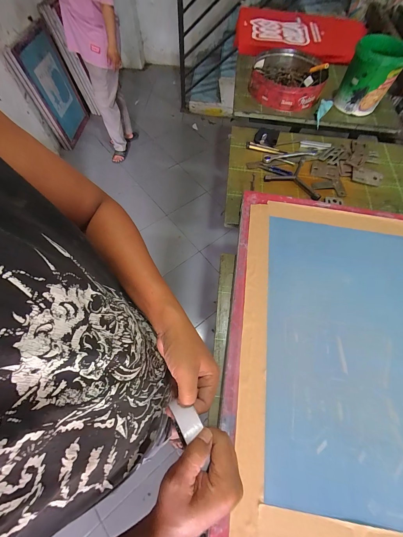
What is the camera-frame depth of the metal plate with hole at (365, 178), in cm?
65.4
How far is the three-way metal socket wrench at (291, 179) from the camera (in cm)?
64.8
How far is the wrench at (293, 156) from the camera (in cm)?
67.8
